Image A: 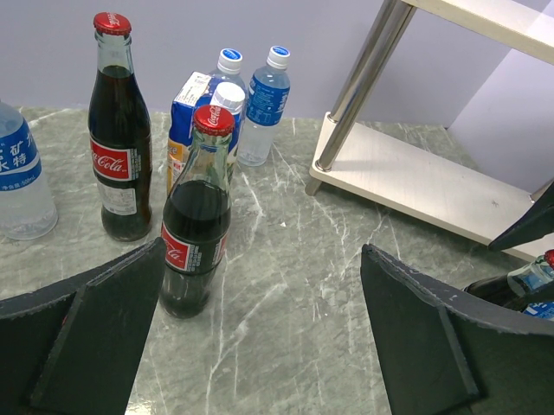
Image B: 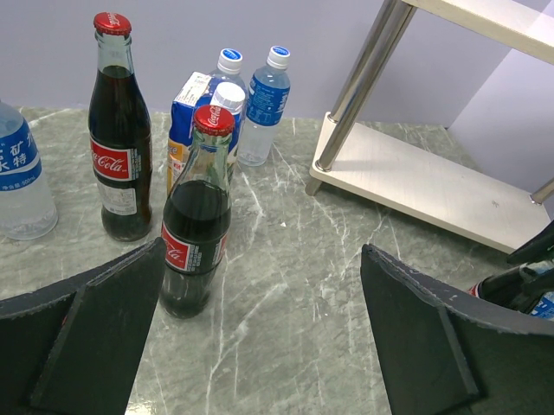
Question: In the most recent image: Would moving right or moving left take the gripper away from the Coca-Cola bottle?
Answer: right

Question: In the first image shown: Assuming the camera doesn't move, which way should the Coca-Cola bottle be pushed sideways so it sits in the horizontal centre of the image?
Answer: right

